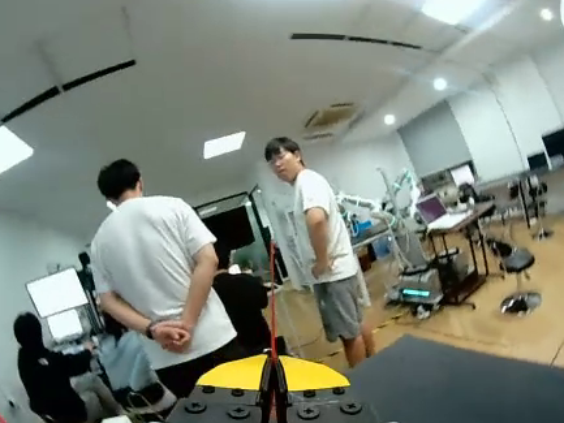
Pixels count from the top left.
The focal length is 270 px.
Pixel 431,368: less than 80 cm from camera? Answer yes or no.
yes

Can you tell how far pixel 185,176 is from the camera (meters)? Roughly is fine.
about 4.42 m

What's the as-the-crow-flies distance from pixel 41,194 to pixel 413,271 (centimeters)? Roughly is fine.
about 452 cm

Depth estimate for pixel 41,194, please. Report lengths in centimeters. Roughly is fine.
about 254 cm

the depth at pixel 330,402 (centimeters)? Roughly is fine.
about 6 cm

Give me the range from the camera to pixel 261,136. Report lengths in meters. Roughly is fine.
about 3.99 m

